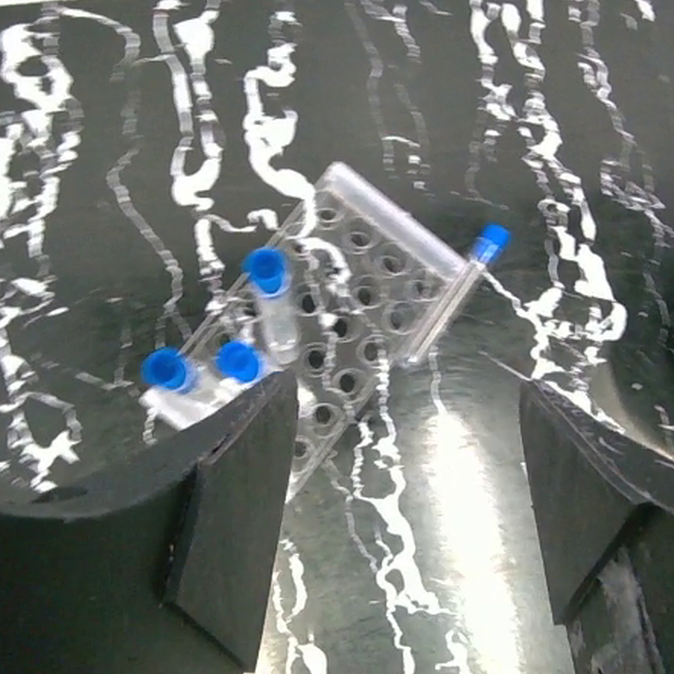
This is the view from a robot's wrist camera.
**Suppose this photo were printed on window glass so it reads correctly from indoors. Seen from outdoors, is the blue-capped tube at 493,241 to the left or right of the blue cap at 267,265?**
left

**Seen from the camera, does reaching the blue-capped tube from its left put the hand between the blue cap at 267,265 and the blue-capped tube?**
yes

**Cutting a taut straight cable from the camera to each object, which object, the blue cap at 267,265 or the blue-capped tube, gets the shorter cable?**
the blue cap

